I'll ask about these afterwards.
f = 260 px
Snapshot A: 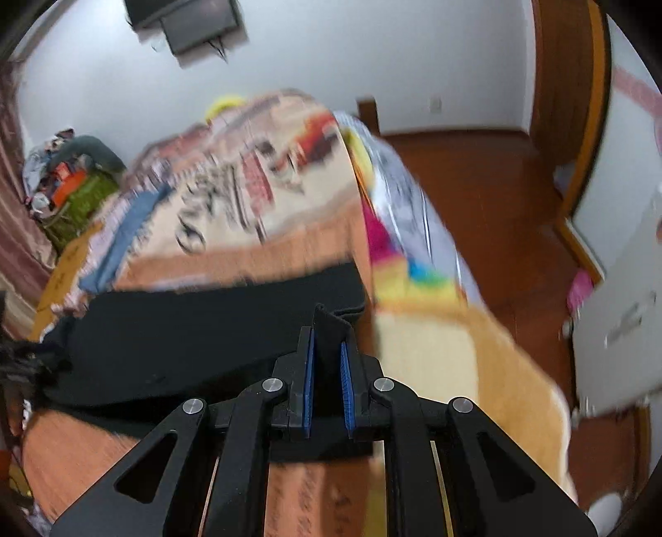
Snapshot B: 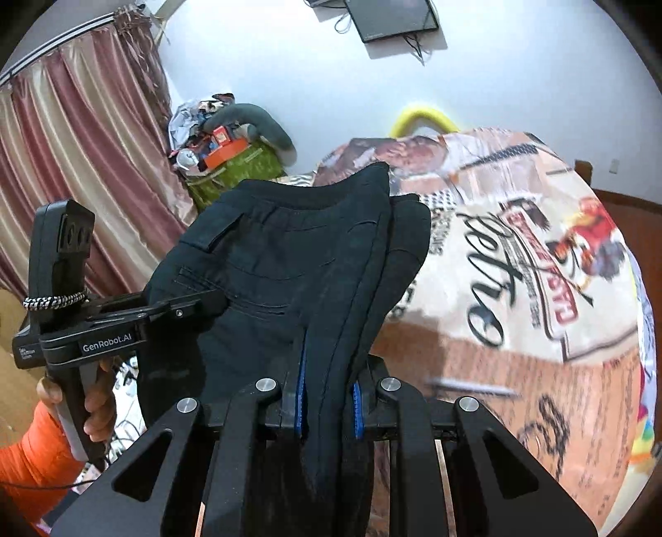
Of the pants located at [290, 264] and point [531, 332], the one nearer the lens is the pants located at [290, 264].
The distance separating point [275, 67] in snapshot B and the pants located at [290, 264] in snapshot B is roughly 158.4 cm.
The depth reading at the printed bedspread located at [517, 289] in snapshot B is 26.1 cm.
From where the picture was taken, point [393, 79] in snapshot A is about 112.6 cm away.
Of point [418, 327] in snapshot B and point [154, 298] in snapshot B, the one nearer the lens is point [154, 298] in snapshot B.
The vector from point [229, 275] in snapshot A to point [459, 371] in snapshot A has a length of 27.2 cm.
